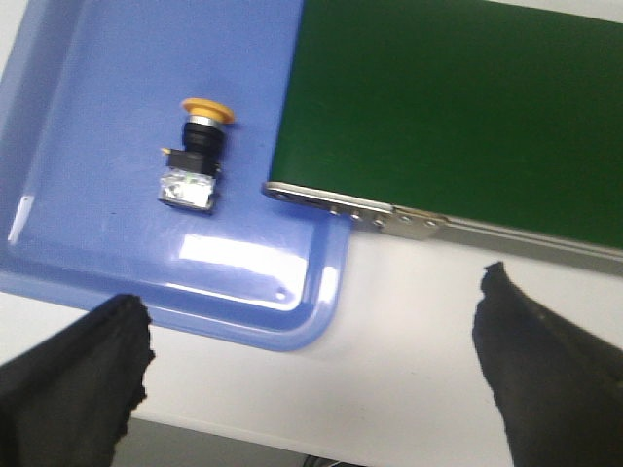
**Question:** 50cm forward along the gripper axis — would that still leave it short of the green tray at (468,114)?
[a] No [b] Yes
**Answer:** [a]

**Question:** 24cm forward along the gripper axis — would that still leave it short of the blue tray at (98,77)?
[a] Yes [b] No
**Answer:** [a]

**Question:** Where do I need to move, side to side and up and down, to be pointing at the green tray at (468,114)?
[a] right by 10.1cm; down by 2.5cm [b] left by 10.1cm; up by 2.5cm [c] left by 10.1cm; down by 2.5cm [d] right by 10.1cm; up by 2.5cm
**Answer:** [d]

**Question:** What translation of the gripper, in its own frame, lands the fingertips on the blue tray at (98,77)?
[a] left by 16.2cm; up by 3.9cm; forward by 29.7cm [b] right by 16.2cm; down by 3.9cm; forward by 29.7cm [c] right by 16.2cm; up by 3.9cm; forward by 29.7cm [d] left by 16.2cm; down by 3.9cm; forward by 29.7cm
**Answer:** [a]

